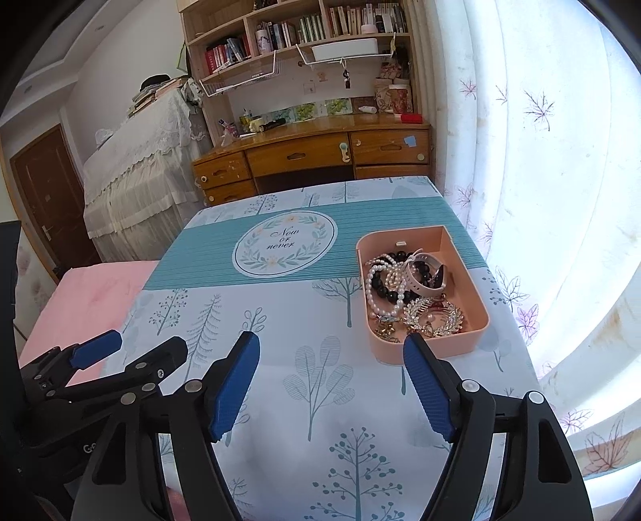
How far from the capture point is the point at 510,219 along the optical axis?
13.70 inches

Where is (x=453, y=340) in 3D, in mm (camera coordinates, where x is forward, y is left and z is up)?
(211, -118, -63)

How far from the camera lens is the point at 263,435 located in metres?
0.207

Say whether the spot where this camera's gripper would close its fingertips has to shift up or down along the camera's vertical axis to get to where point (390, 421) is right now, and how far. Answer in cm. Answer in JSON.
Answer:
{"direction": "down", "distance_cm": 10.3}

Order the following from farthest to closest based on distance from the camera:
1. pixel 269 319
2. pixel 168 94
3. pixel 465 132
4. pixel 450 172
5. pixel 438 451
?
pixel 168 94, pixel 450 172, pixel 465 132, pixel 269 319, pixel 438 451

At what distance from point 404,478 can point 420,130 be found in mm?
1071

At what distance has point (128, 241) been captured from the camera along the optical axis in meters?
1.357

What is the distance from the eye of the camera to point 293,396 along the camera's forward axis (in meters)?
0.237

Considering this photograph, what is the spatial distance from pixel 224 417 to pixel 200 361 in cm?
26.1

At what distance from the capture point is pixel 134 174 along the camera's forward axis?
3.571 ft

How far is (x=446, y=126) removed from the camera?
0.612m

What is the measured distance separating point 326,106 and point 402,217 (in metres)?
1.247

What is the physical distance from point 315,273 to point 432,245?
0.182m

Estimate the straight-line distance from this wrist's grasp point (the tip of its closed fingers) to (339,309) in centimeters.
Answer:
18.4

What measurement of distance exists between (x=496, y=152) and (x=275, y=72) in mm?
1141

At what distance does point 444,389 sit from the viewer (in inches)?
2.93

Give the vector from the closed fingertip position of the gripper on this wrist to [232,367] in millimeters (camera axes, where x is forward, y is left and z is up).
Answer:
(-42, 40, 0)

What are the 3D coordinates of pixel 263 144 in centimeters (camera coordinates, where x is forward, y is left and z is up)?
(98.1, 31.0, 60.2)

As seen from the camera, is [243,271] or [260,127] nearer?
[243,271]

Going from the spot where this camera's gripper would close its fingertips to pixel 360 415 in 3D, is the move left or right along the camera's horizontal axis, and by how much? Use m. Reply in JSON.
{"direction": "right", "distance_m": 0.027}

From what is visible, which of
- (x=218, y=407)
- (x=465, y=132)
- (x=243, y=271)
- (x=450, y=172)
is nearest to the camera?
(x=218, y=407)

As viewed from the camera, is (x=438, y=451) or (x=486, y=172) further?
(x=486, y=172)

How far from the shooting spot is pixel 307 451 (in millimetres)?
192

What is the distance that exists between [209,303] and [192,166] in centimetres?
109.8

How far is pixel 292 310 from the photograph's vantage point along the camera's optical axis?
325mm

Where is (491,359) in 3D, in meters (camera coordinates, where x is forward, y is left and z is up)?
(0.220, -0.178, -0.093)

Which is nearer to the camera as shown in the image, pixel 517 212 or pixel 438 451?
pixel 438 451
